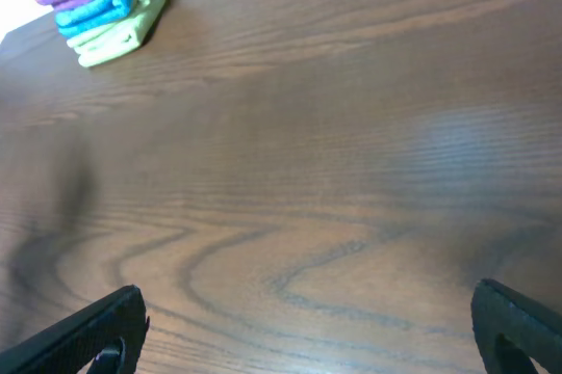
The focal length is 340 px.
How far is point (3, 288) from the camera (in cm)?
41.1
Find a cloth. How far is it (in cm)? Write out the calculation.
Pixel: (103, 45)
Opposite edges: (116, 22), (132, 50)
Apparent size = √((132 − 116)² + (50 − 22)²) = 32 px
Physical size ≈ 4.5 cm
Depth = focal length × physical size / apparent size = 340 × 4.5 / 32 = 47.8 cm
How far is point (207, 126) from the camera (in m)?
0.37
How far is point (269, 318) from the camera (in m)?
0.25
